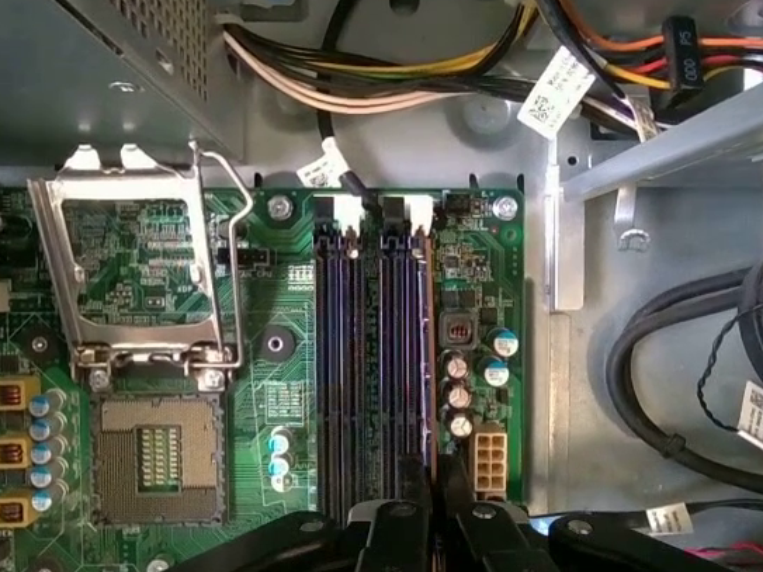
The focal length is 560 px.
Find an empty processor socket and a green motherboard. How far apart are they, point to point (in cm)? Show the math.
Empty processor socket: pixel (155, 456), depth: about 17.8 cm
Green motherboard: pixel (267, 394), depth: about 18.0 cm
Offset across the image: about 4.1 cm
Depth offset = 18.0 - 17.8 = 0.2 cm
Distance = sqrt(offset across the image^2 + depth offset^2) = sqrt(4.1^2 + 0.2^2) = 4.1 cm
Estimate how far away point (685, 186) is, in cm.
18.5
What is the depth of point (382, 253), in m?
0.173
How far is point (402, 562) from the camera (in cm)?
9.3
